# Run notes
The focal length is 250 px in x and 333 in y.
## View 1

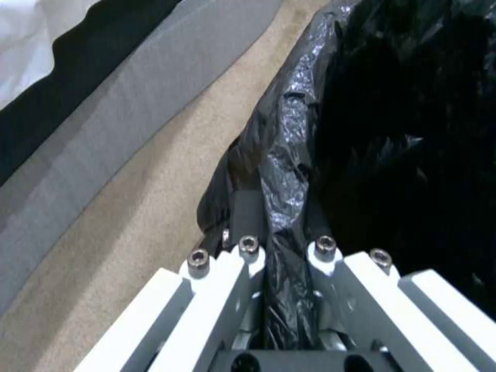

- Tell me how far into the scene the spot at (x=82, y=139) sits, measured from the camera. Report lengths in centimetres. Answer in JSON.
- {"estimate_cm": 46.6}
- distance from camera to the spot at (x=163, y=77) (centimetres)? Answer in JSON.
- {"estimate_cm": 58.3}
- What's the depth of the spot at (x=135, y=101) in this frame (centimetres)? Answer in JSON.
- {"estimate_cm": 54.1}
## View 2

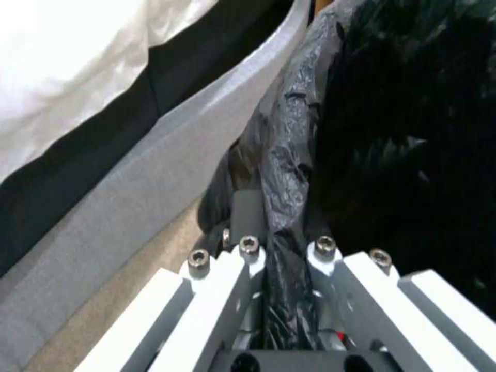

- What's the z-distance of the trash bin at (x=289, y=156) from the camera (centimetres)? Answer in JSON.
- {"estimate_cm": 11.4}
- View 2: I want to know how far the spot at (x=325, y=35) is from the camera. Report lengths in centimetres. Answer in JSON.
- {"estimate_cm": 14.5}
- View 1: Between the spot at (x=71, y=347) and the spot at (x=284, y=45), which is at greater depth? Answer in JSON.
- {"estimate": "spot at (x=284, y=45)"}
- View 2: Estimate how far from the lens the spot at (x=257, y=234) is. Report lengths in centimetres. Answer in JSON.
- {"estimate_cm": 10.5}
